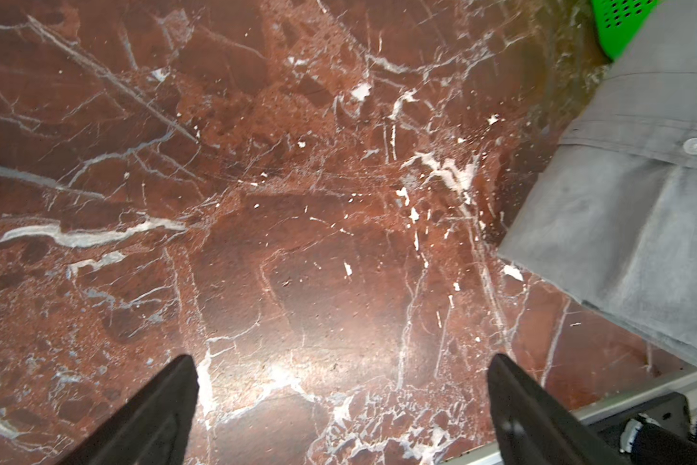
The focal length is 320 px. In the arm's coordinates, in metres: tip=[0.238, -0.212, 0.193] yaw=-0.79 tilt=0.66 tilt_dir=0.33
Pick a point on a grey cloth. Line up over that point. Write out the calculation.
Grey cloth: at (657, 224)
Where the gripper would land: (267, 282)
Offset right in the image ~ 0.242 m
Offset up in the image ~ 0.042 m
Image right, in the arm's axes = (cos(yaw), sin(yaw)) = (cos(-0.79), sin(-0.79)) = (0.704, -0.710)
Image up, in the arm's axes = (-sin(yaw), cos(yaw)) = (0.710, 0.704)
Move = offset right * image right + offset up * image up = 0.242 * (0.704, -0.710) + 0.042 * (0.710, 0.704) = (0.200, -0.142) m
New position = tip + move = (0.238, -0.212) + (0.200, -0.142) = (0.438, -0.354) m
Length of the move = sqrt(0.200**2 + (-0.142)**2) = 0.245 m
Already lined up (within 0.02 m)? 0.245 >= 0.02, so no
